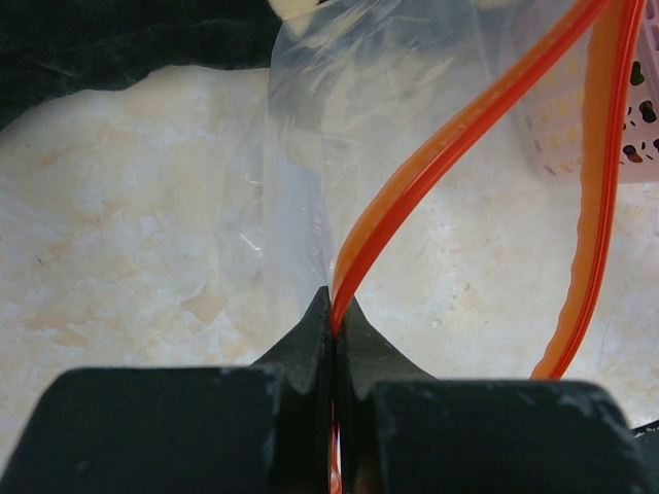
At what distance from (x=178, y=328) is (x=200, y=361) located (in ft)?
0.11

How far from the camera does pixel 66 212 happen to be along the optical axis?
1.055 ft

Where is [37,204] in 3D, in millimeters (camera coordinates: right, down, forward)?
(-238, -35, 319)

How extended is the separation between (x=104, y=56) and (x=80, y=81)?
2.9cm

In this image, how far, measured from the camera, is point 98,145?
1.054 feet

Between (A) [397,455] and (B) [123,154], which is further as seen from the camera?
(B) [123,154]

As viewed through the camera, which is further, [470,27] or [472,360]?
[472,360]

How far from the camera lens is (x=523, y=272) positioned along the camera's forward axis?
1.208ft

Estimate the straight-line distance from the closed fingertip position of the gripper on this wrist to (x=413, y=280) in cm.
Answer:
21.9

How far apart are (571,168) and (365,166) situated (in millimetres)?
169

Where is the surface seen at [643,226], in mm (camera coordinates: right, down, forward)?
(294, -20, 379)

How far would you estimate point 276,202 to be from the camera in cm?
33.9

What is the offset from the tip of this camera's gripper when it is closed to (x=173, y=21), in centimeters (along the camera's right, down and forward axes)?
(-9.8, -15.6, 9.0)

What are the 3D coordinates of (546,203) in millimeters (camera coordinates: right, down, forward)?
(194, -41, 367)

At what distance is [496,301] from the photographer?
36.7 centimetres

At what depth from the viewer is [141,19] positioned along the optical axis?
0.23 metres

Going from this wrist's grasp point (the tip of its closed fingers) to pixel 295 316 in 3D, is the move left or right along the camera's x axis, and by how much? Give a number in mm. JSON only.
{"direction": "left", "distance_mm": 35}

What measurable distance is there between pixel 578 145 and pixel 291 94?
0.23 metres

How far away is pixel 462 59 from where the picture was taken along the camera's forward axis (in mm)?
342

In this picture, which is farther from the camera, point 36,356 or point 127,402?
point 36,356

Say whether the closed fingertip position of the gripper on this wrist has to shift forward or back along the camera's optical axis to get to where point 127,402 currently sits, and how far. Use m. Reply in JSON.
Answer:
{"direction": "back", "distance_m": 0.116}

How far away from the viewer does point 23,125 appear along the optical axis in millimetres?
314

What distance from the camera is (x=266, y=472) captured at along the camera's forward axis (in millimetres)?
33

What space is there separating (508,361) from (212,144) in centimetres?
32.7

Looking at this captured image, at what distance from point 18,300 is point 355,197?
288 mm
